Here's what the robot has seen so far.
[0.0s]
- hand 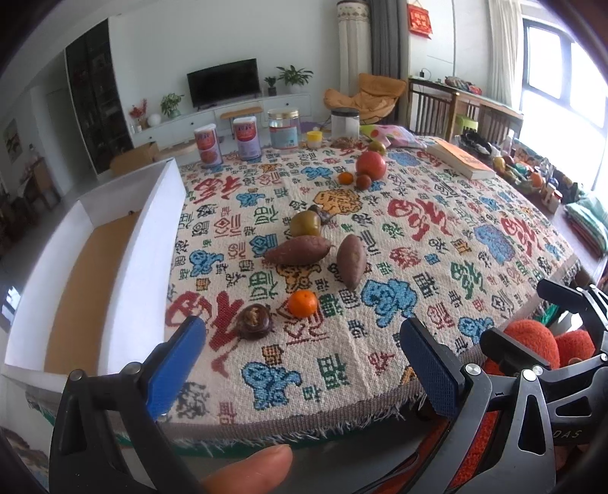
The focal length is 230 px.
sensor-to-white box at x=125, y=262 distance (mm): 212
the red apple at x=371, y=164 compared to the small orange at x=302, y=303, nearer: small orange
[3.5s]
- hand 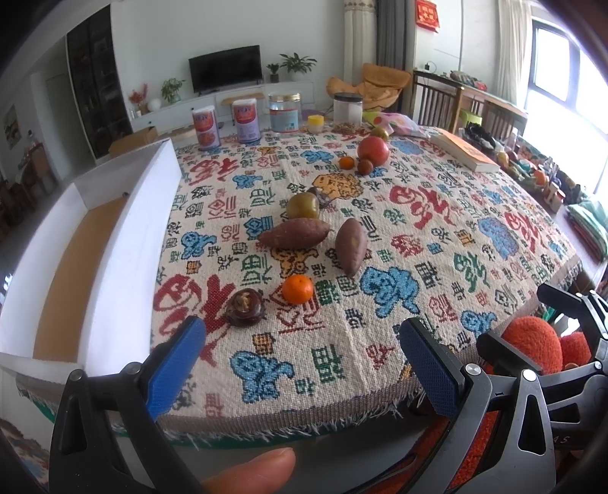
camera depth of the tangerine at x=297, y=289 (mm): 243
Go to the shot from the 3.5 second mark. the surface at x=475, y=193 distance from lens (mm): 404
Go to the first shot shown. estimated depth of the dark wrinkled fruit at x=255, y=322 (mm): 245
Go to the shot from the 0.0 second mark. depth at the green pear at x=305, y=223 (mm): 330
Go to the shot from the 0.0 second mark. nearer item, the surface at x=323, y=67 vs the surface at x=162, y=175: surface at x=162, y=175
